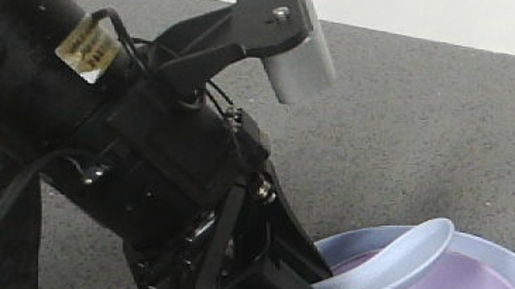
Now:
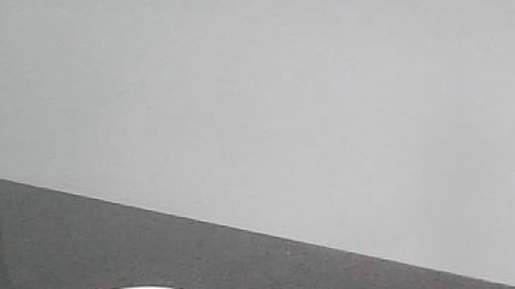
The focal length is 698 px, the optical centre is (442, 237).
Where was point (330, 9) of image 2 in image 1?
out of view
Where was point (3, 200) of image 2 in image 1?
out of view
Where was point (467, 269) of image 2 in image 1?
[466, 39]
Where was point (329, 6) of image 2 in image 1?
out of view
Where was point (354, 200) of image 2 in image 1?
out of view
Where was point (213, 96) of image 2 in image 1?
out of view
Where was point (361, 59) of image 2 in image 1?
out of view
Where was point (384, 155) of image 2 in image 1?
out of view
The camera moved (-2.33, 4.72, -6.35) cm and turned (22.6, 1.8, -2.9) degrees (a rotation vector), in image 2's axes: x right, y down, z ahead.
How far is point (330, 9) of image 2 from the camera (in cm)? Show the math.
In image 1: out of view, so can't triangulate
Estimated depth ≈ 71.1 cm
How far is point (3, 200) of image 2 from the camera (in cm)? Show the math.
In image 1: out of view, so can't triangulate
Estimated depth ≈ 87.2 cm
